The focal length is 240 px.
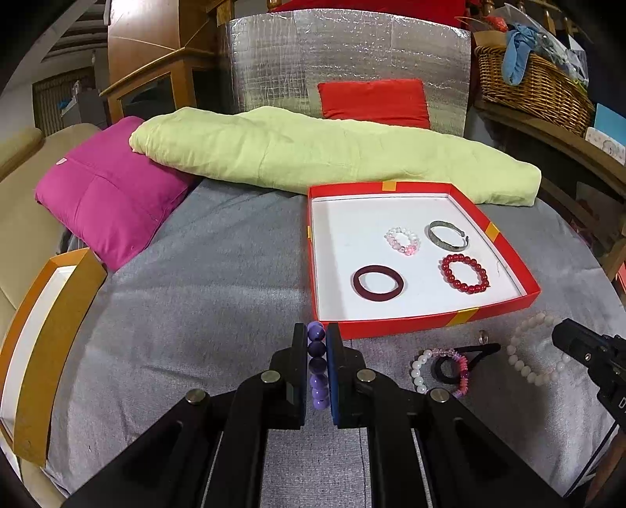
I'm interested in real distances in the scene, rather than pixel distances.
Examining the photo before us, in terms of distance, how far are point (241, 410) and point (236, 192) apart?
41.9 cm

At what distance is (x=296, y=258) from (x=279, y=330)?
0.339ft

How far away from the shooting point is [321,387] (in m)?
0.118

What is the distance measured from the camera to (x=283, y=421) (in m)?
0.067

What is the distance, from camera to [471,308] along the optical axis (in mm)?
181

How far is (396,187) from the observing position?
0.381m

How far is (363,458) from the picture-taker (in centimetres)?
12.9

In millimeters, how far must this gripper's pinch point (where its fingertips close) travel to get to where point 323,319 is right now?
91

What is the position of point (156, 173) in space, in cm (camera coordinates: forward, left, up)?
(36.5, 29.9, 18.2)

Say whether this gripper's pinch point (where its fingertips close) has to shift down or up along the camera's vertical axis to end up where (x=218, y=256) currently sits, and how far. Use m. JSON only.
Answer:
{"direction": "up", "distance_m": 0.050}

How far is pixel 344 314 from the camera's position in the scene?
0.223 meters

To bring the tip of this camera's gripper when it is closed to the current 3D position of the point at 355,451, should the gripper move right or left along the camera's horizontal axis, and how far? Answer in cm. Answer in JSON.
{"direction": "right", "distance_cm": 3.1}

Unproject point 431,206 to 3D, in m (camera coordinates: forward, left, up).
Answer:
(0.359, -0.199, 0.102)

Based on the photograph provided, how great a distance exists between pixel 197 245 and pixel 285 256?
140mm

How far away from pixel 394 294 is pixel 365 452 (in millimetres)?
151

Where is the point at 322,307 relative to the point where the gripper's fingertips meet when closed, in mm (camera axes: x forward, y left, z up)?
(100, -10, -4)

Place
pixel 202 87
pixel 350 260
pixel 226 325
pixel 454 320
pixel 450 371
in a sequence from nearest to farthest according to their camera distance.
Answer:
pixel 450 371
pixel 454 320
pixel 226 325
pixel 350 260
pixel 202 87

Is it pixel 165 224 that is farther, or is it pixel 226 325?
pixel 165 224

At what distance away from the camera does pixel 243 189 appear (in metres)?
0.424

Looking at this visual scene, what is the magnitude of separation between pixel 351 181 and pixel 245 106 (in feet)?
2.519

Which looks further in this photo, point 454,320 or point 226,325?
point 226,325

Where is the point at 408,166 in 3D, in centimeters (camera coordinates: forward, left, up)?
(38.4, -17.5, 18.4)

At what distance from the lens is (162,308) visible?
0.786 ft

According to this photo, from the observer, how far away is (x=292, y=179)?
37.8 centimetres

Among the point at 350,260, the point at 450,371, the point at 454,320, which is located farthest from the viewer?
the point at 350,260

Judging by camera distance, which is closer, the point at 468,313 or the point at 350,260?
the point at 468,313

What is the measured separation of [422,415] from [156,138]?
19.66 inches
